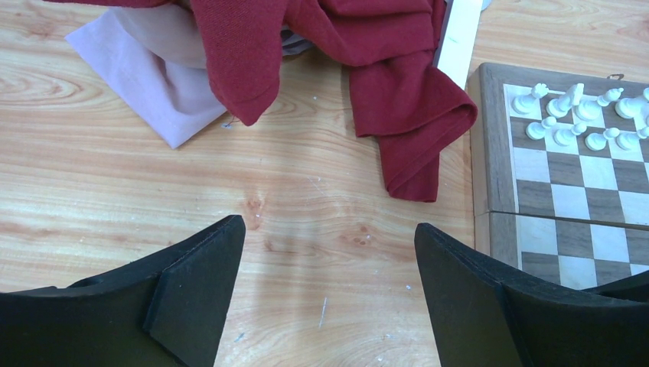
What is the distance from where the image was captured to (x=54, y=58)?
289mm

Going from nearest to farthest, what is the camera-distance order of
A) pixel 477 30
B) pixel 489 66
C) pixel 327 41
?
pixel 327 41 < pixel 489 66 < pixel 477 30

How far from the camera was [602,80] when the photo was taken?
1.022 ft

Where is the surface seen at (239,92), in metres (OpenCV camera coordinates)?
(-0.045, -0.046, 0.161)

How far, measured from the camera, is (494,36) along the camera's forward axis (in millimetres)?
345

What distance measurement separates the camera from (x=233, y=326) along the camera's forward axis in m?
0.24

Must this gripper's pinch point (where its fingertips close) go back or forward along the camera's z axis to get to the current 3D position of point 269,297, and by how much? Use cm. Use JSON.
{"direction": "forward", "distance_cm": 10.4}

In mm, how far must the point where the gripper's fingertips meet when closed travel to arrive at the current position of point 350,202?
133

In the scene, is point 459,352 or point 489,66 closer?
point 459,352

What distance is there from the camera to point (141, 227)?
0.846 ft

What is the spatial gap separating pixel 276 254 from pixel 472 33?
273 millimetres

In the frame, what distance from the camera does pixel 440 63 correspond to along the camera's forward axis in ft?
0.98

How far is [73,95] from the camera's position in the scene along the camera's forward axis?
28.1 cm

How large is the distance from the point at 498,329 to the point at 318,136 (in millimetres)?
238

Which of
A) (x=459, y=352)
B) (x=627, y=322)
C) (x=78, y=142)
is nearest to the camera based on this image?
(x=627, y=322)

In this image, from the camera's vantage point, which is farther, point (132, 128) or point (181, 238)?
point (132, 128)

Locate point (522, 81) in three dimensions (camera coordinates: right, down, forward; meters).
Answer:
(0.177, -0.097, 0.302)

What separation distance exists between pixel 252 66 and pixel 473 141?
8.78 inches

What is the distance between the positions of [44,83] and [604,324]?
386 mm

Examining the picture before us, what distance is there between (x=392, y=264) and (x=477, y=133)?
0.14 metres

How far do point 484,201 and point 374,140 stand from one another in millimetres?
106

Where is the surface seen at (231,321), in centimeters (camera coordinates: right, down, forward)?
(-7.4, 10.1, 24.6)

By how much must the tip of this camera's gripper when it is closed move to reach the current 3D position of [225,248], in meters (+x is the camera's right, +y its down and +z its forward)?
(-0.039, 0.005, -0.025)

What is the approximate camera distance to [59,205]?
0.840 feet

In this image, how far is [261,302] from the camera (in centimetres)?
25.2

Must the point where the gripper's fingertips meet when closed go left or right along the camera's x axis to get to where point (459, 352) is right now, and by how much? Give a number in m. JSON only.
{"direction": "right", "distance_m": 0.039}

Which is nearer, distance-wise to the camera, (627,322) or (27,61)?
(627,322)
